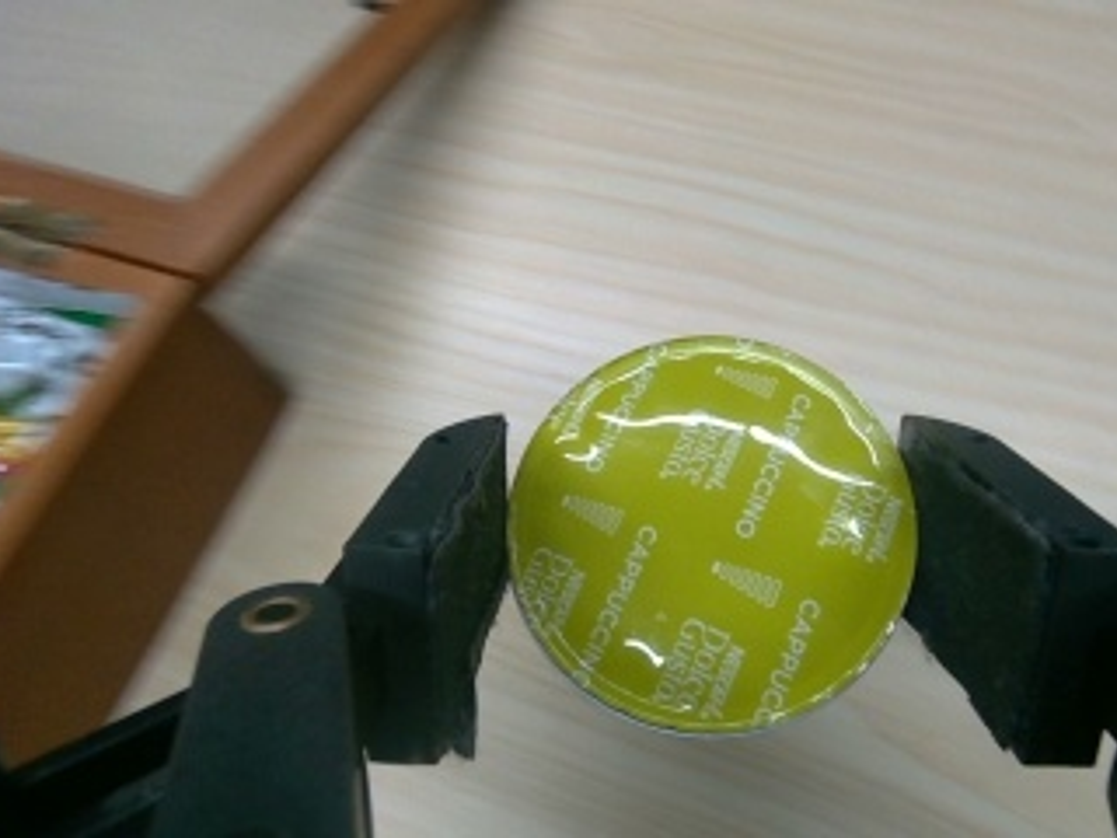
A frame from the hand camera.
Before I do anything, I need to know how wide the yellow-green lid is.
1.9 in
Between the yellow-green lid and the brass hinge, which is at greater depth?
The brass hinge
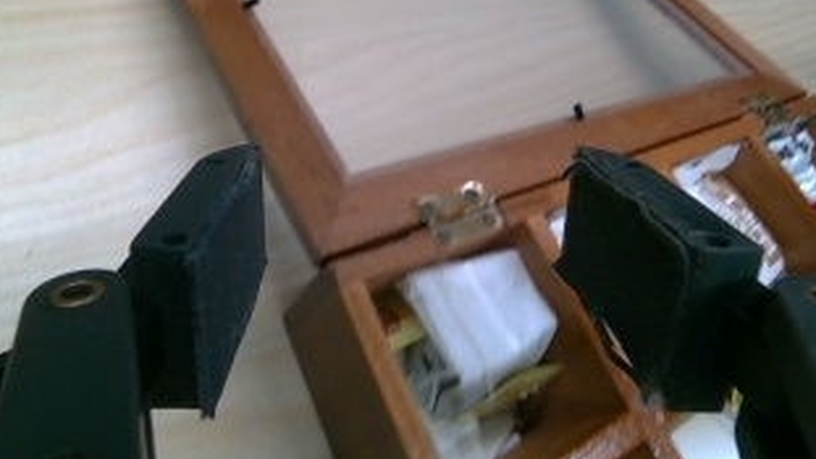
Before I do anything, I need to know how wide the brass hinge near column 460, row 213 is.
0.6 in
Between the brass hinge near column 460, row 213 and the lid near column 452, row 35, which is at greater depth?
The lid
